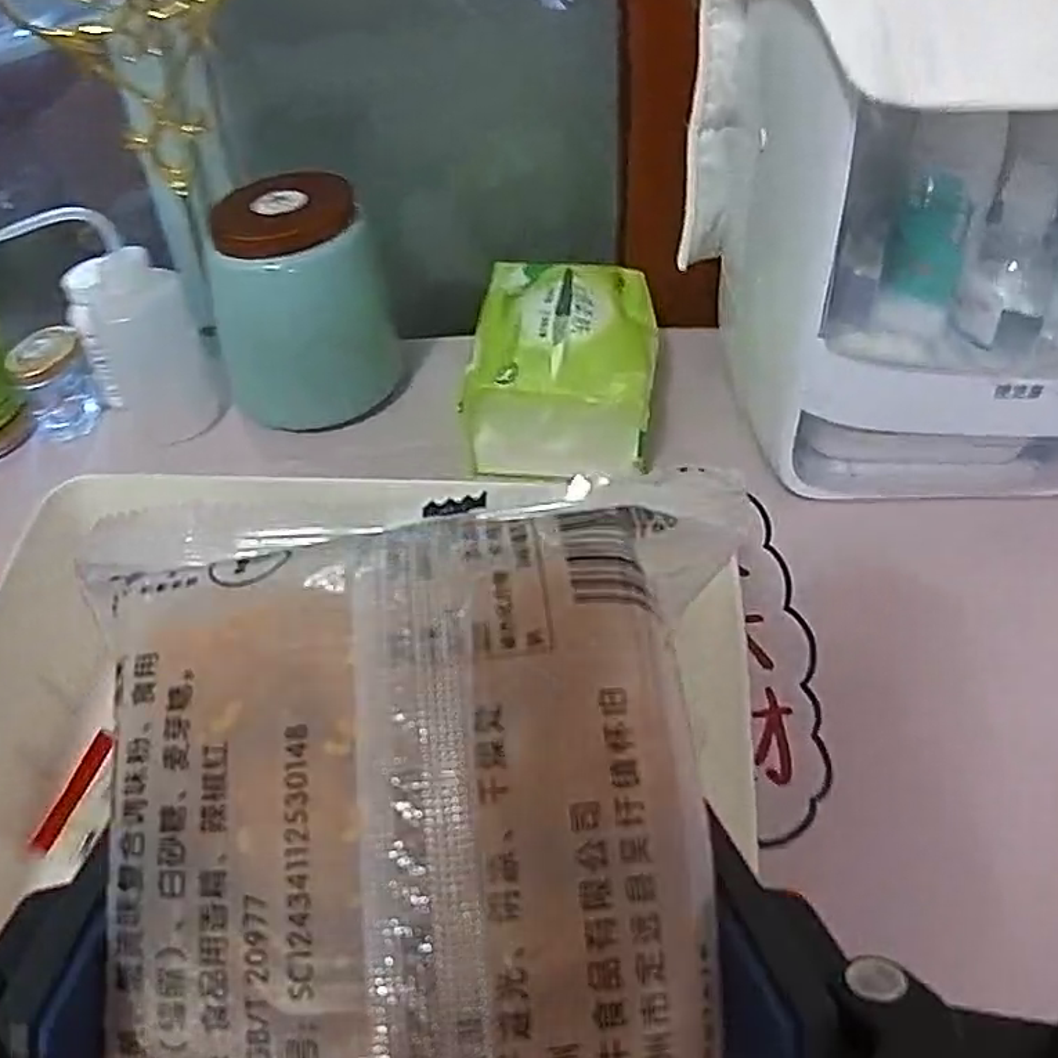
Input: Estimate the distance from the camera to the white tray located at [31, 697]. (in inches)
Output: 14.5
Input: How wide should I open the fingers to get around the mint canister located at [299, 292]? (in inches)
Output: 4.0
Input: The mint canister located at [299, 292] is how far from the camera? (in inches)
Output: 17.4
